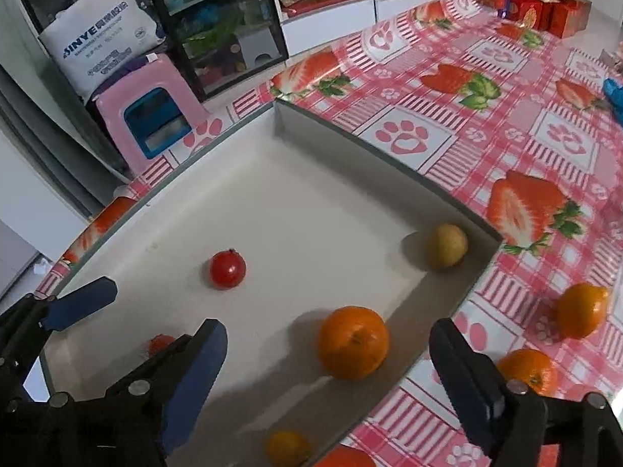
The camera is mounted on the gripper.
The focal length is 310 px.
The big orange @ (x=353, y=342) measures 0.035 m across.
Depth-wise, of the yellowish fruit @ (x=446, y=246) and the small orange @ (x=287, y=451), the nearer is the small orange.
